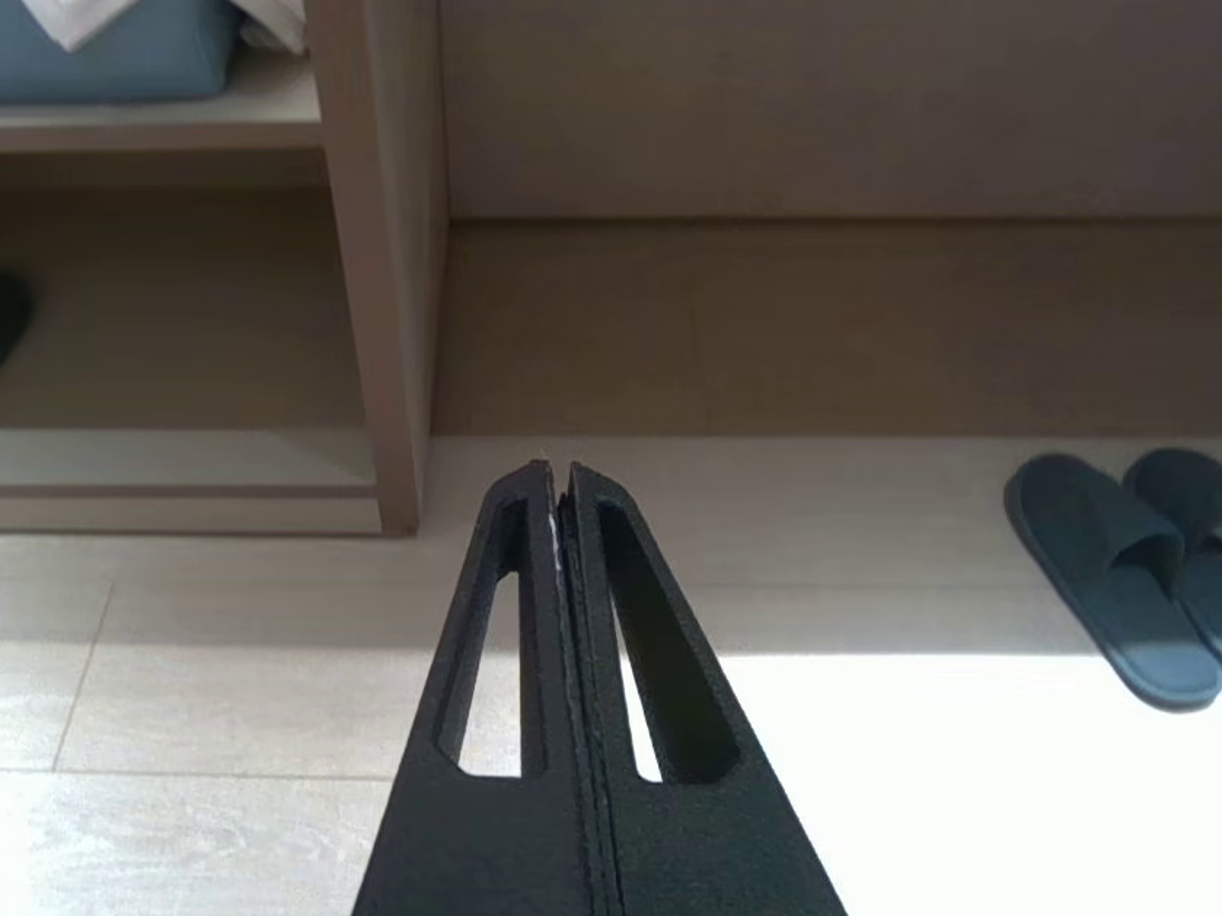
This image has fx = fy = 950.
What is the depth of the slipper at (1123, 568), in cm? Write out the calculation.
True span ≈ 26.4 cm
Edges: (1041, 456), (1215, 695)
Apparent span = sqrt((1215 - 1041)^2 + (695 - 456)^2) = 296 px
Distance from the camera = focal length * true span / apparent span = 950 * 26.4 / 296 = 84.7 cm
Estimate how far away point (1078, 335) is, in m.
1.084
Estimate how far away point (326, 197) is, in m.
1.163
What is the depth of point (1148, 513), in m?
0.841
